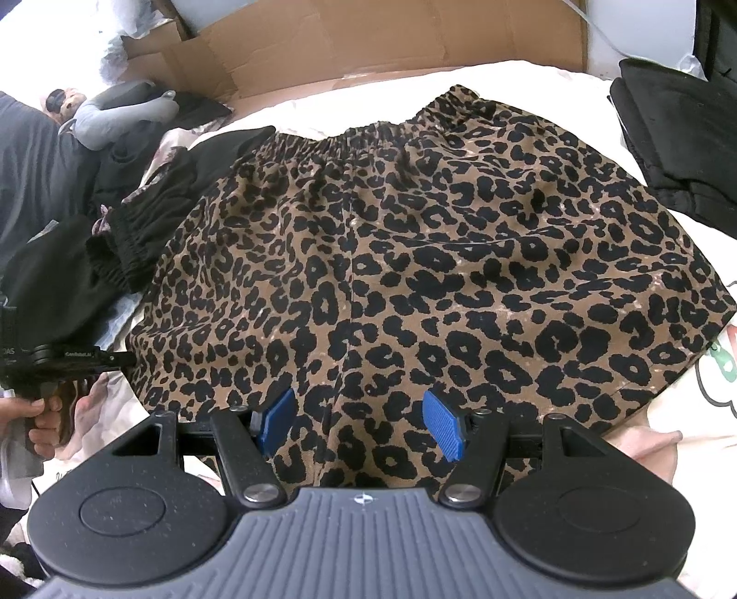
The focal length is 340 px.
Which is the closer of the two, the spot at pixel 405,138 or the spot at pixel 349,367? Answer in a sentence.
Answer:
Between the spot at pixel 349,367 and the spot at pixel 405,138, the nearer to the camera turns out to be the spot at pixel 349,367.
Can you tell how far the spot at pixel 633,206 is from the camera? A rough figure will do. Answer in a sentence.
Answer:
The distance from the camera to the spot at pixel 633,206 is 22 centimetres.
I'd like the distance from the camera to the spot at pixel 477,234. A rough figure will do. Answer in a sentence.
Answer:
The distance from the camera to the spot at pixel 477,234 is 28 centimetres.
For this image, determine the depth of the spot at pixel 297,376. A rough figure will do. Answer in a sentence.
Answer:
The distance from the camera to the spot at pixel 297,376 is 26 centimetres.
